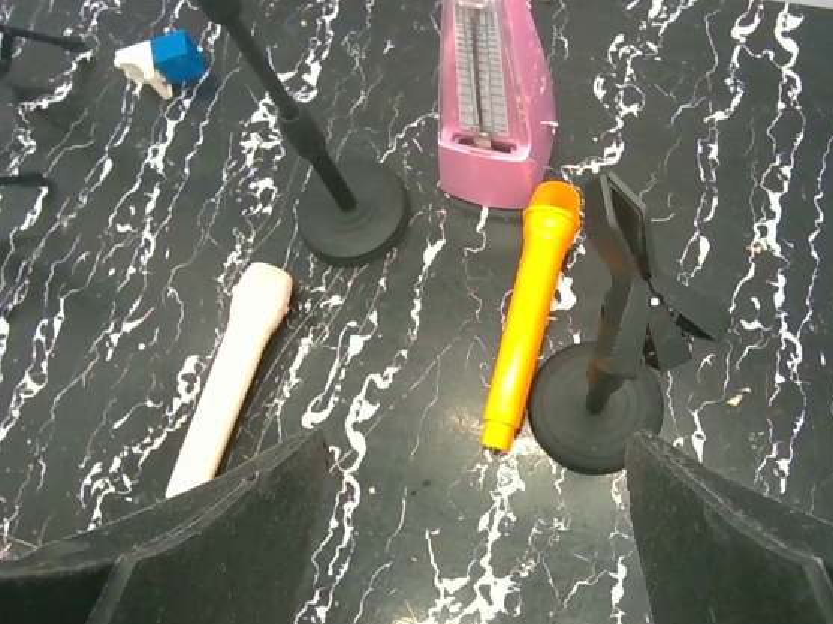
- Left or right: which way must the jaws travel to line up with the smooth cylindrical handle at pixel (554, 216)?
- Right.
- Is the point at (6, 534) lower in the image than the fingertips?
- Yes.
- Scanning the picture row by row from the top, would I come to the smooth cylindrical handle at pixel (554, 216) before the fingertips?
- Yes.
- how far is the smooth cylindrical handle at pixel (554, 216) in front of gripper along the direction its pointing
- 33.0 centimetres.
